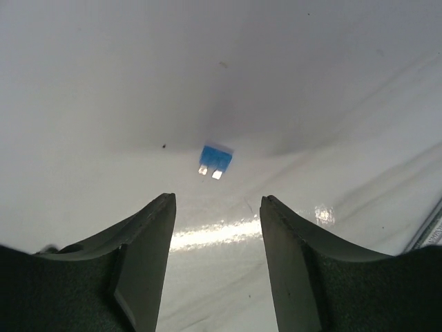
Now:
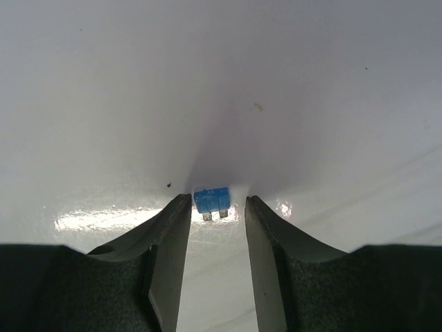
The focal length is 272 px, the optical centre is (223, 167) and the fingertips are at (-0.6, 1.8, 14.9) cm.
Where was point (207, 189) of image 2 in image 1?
[210, 147]
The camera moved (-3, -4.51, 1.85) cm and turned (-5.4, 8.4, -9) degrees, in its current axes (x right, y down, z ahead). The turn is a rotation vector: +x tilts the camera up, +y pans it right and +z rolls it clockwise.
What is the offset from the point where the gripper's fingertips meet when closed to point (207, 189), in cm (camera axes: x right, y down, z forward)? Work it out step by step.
Match in image 1: (210, 147)
Lens distortion: small
Corrected for the turn = (210, 147) rotated by (5.4, -8.4, 9) degrees = (175, 115)
Shift in y = 115 - 189 = -74 px
Pixels from centre = 115 - 167 = -52 px
Depth = (focal length * move down - pixels from centre * move ahead) / shift = (272 * (-4.51) - (-52) * 1.85) / (-74) = (-1226.72 - (-96.2)) / (-74) = -1130.52 / (-74) = 15.3 cm
Right of the camera = (x - centre x) * depth / focal length = (207 - 223) * 15.3 / 272 = -0.9 cm
Down from the camera = (y - centre y) * depth / focal length = (189 - 167) * 15.3 / 272 = 1.2 cm
Offset = (right, down, depth) - fingertips = (-0.9, 1.2, 15.3) - (-0.6, 1.8, 14.9) = (-0.3, -0.6, 0.4) cm
Between the fingers? maybe
